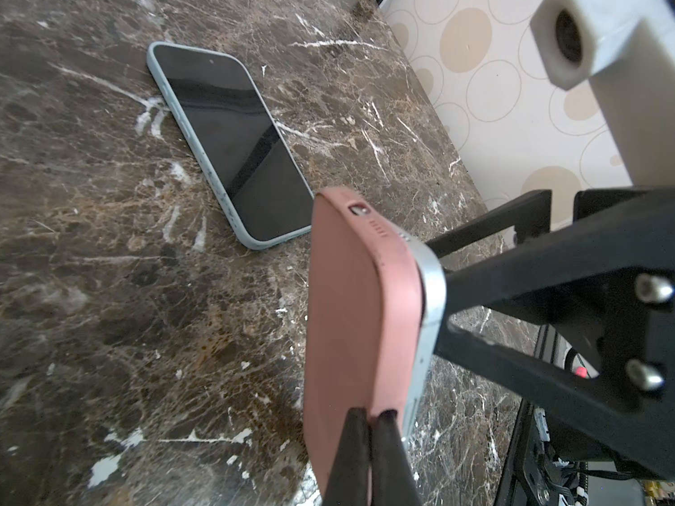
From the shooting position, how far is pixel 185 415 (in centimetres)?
15.6

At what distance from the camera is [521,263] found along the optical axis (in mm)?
80

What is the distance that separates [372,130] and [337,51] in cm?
11.8

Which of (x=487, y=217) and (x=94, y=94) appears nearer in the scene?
(x=487, y=217)

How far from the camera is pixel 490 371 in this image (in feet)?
0.295

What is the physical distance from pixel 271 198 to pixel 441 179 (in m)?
0.329

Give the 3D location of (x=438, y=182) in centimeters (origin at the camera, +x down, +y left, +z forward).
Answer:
(-10.4, -15.9, 45.9)

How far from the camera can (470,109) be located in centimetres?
60.8

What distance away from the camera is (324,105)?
1.113 feet

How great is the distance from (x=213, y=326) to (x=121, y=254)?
57mm

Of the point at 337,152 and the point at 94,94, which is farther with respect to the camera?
the point at 337,152

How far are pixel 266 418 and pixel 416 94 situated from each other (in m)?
0.557

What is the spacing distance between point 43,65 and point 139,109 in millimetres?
43

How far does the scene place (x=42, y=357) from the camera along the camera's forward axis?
0.136 metres

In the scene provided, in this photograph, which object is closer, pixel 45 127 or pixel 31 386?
pixel 31 386

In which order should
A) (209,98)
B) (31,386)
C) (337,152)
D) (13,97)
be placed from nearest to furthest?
(31,386)
(13,97)
(209,98)
(337,152)

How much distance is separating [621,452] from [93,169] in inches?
9.71

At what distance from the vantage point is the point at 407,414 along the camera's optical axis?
85 millimetres

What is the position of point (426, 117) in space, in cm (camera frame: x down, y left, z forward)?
(-23.1, -16.5, 53.5)

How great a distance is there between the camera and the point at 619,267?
74 millimetres

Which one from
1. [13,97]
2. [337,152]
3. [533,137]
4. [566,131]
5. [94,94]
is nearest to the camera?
[13,97]

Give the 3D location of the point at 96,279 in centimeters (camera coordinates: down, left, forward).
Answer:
(1.2, 11.4, 15.7)

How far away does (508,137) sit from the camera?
0.575 metres
